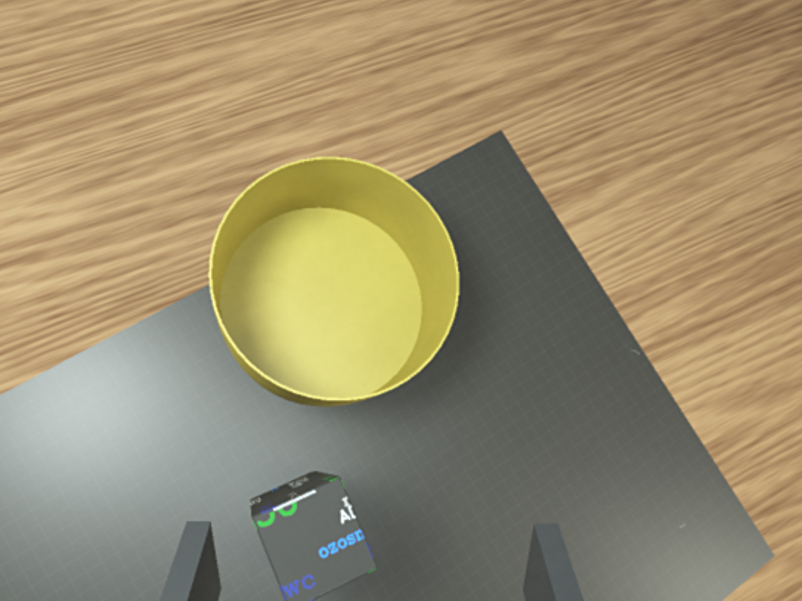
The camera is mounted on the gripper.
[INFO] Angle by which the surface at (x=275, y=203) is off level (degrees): 88
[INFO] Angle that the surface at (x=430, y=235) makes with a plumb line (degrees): 0
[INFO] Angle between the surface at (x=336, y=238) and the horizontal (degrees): 0
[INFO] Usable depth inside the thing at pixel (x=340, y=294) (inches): 2.9
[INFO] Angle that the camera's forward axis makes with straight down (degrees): 19
